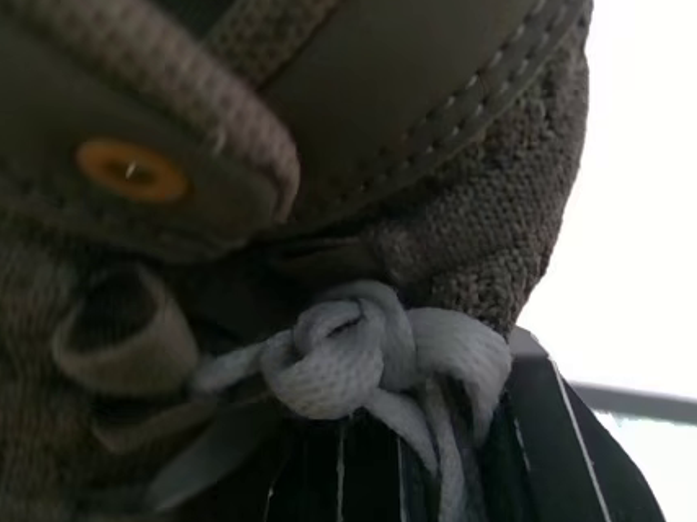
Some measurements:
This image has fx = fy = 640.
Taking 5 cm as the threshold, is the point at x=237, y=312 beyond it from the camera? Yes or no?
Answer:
yes
